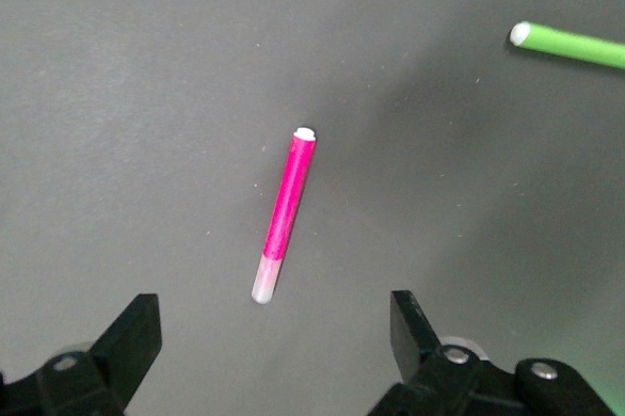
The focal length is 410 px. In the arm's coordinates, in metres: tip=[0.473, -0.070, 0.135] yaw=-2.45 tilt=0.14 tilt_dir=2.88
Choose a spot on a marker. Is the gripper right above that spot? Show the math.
Marker: pixel (286, 207)
Spot straight below the gripper: (272, 215)
Offset right in the picture ≈ 0.010 m
Offset up in the picture ≈ 0.007 m
Picture right, in the arm's axes = (cos(yaw), sin(yaw)) = (cos(-2.45), sin(-2.45)) = (-0.770, -0.638)
Picture up, in the arm's axes = (-sin(yaw), cos(yaw)) = (0.638, -0.770)
Move = offset right × picture right + offset up × picture up = 0.010 × (-0.770, -0.638) + 0.007 × (0.638, -0.770) = (-0.003, -0.012) m
Target = tip + move = (0.473, -0.070) + (-0.003, -0.012) = (0.470, -0.082) m
Distance to move = √((-0.003)² + (-0.012)²) = 0.012 m
Lined up (within 0.02 m)? 0.012 < 0.02, so yes
